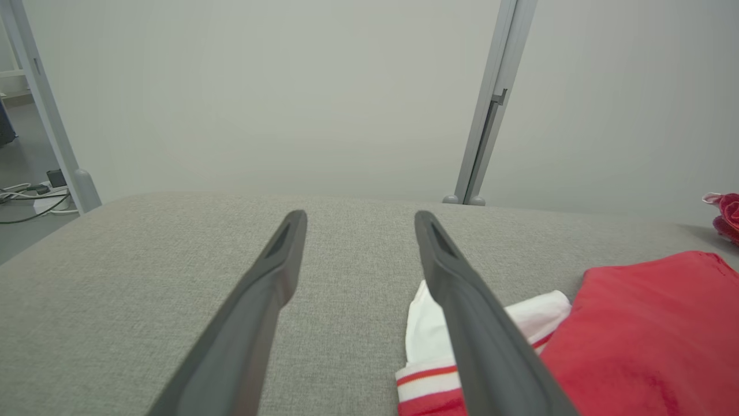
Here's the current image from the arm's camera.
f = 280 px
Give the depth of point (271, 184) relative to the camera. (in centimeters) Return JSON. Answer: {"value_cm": 70.2}
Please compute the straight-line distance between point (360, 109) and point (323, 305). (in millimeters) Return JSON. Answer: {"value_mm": 478}
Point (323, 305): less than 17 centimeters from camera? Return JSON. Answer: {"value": false}
